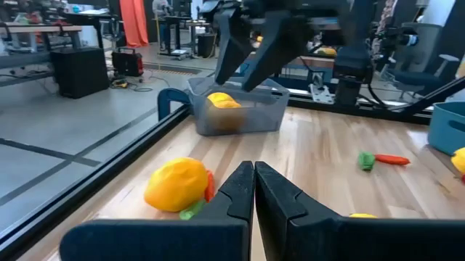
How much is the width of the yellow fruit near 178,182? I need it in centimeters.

5

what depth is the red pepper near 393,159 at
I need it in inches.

16

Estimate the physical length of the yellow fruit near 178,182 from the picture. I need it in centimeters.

7

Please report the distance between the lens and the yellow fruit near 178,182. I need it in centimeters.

26

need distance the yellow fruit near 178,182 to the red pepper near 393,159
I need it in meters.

0.36

